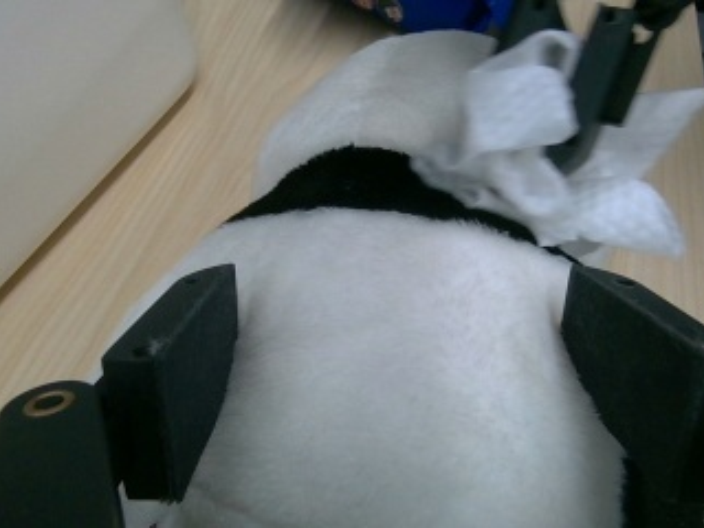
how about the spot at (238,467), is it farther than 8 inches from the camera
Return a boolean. false
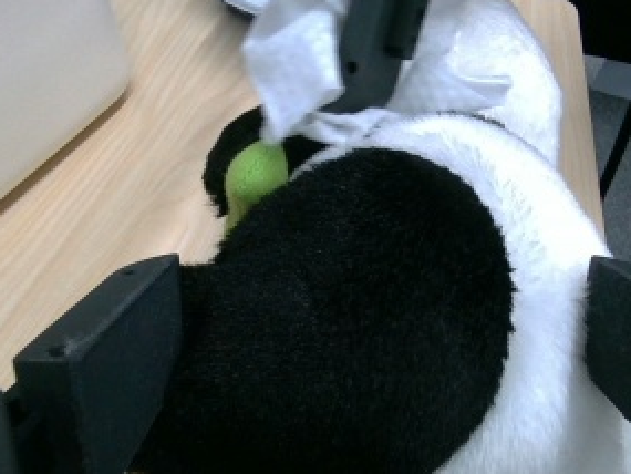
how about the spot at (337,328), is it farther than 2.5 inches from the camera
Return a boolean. true
